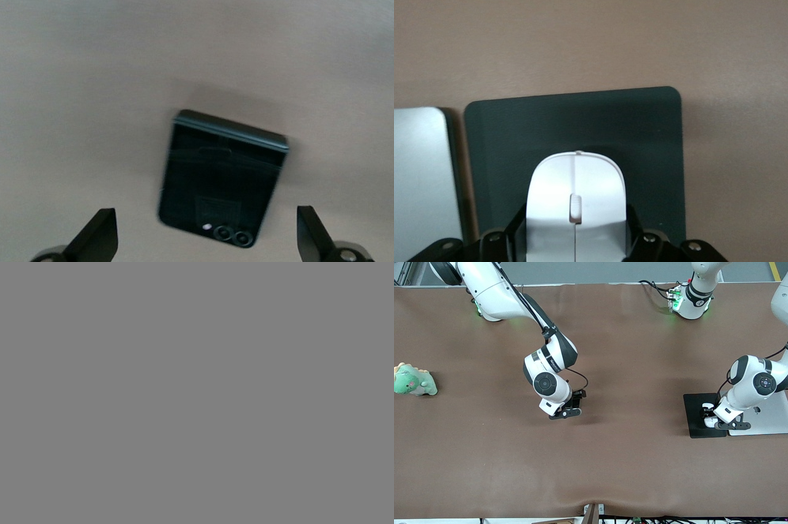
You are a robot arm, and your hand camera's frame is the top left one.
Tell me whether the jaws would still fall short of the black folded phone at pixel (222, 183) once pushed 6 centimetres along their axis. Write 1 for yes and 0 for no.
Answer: 0
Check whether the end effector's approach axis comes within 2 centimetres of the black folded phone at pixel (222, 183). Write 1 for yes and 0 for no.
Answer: 1
